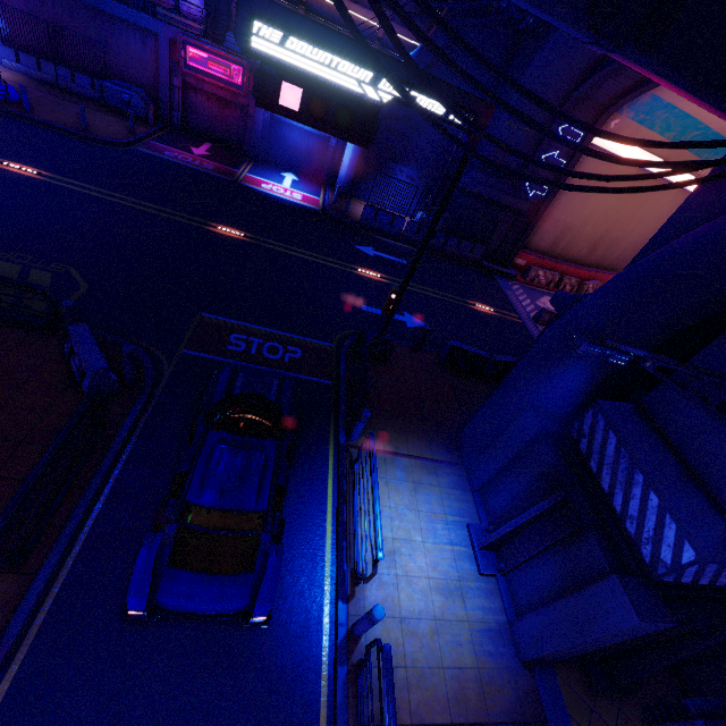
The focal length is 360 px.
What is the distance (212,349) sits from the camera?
10.1 metres

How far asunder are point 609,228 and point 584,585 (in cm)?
2568

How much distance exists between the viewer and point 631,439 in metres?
6.39

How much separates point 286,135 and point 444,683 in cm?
2719

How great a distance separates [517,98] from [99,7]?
71.5 feet

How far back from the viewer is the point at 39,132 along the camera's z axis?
1603cm

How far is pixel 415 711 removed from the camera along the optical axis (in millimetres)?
5727

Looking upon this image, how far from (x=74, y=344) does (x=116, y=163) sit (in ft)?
42.8

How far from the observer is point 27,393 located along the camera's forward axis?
7.32 m

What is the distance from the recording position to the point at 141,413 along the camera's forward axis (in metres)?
8.00

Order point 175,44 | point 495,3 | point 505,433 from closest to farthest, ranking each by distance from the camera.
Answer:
point 505,433
point 495,3
point 175,44

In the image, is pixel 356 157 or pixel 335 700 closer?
pixel 335 700

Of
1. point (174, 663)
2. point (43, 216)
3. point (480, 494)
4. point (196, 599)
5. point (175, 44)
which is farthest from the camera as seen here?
point (175, 44)

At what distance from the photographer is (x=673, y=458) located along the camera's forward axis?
5852mm

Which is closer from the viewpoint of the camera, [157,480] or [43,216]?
[157,480]

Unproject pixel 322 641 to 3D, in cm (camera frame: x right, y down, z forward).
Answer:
(-68, 471, 614)

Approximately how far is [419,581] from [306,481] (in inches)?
121

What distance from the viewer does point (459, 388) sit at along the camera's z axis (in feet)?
40.6

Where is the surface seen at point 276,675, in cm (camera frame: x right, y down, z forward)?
(-135, 485, 563)

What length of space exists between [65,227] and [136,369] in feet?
23.3

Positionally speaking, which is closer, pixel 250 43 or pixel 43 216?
pixel 250 43

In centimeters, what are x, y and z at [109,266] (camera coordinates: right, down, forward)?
(-782, -299, 1120)

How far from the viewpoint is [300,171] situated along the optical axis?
80.4 feet
